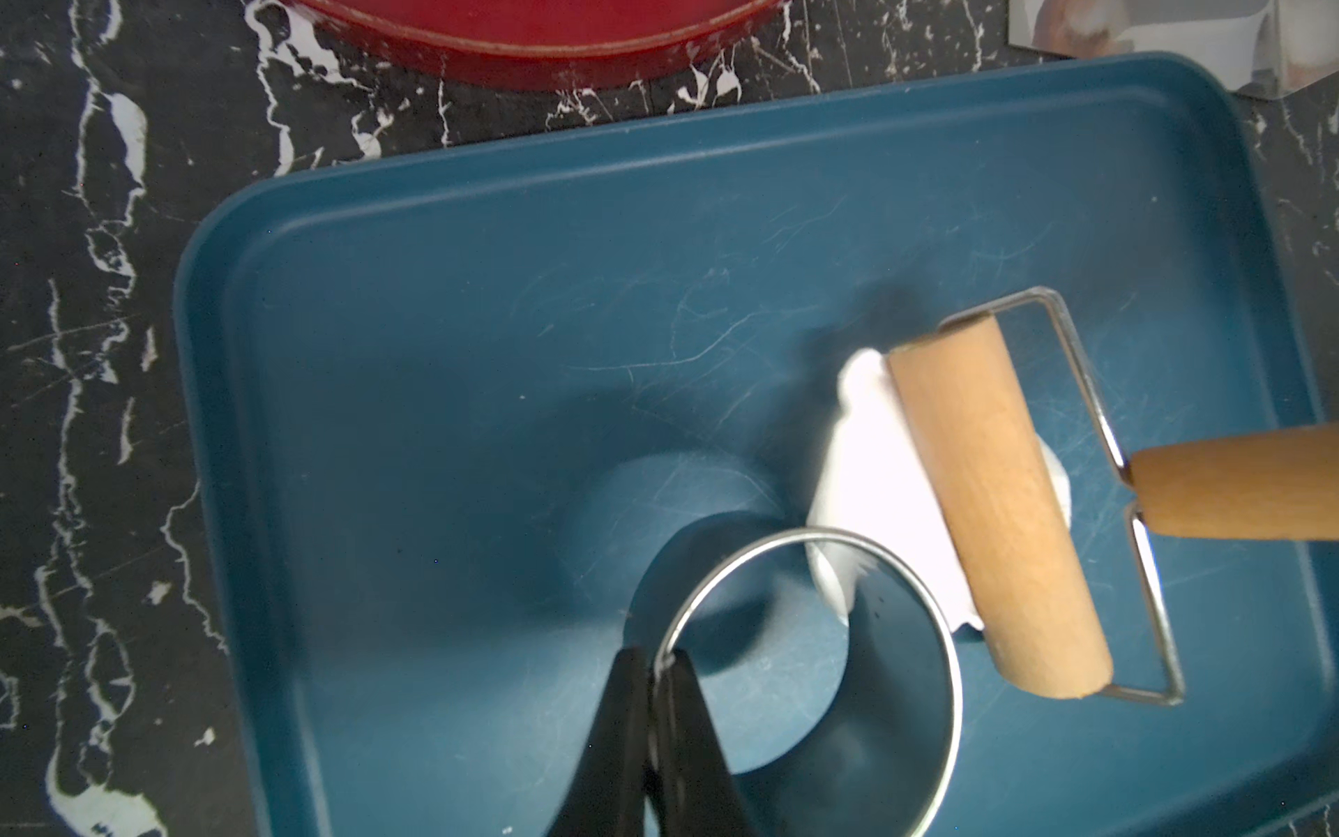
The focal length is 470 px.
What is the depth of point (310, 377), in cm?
14.4
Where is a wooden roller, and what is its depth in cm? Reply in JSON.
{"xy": [959, 390], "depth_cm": 13.0}
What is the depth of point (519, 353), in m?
0.15
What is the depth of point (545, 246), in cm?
15.5
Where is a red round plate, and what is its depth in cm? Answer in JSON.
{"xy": [639, 50], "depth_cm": 14.1}
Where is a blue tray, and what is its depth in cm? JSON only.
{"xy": [513, 350], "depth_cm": 15.1}
